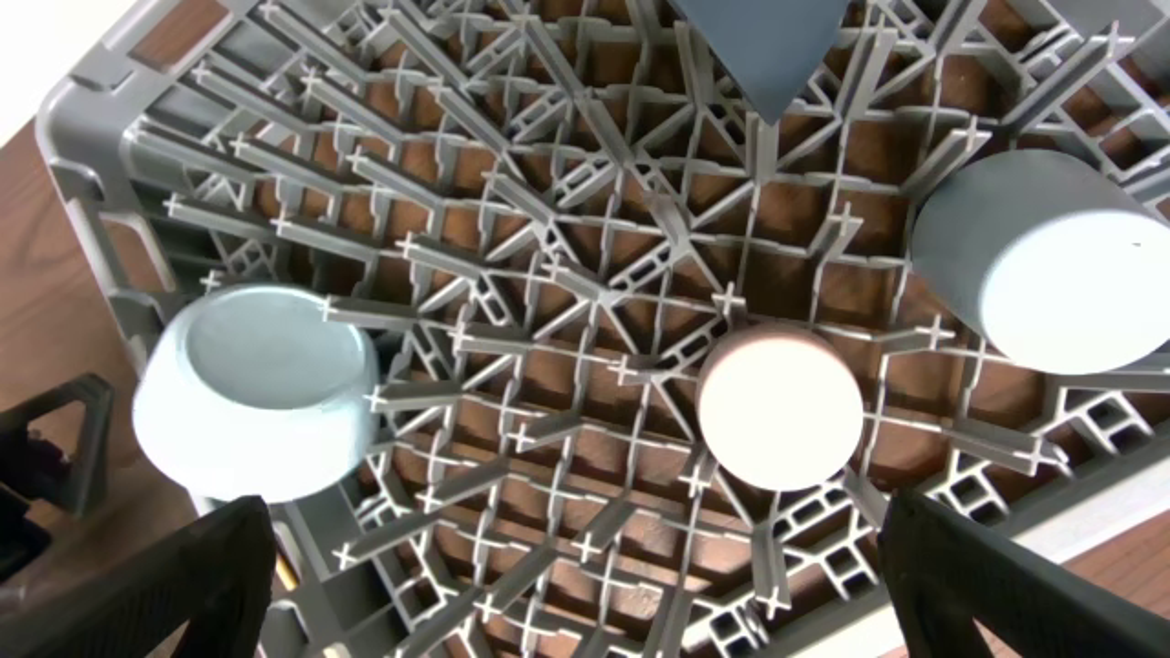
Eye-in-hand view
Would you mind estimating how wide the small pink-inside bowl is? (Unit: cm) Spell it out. Six centimetres
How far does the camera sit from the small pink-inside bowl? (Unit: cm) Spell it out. Twenty-one centimetres
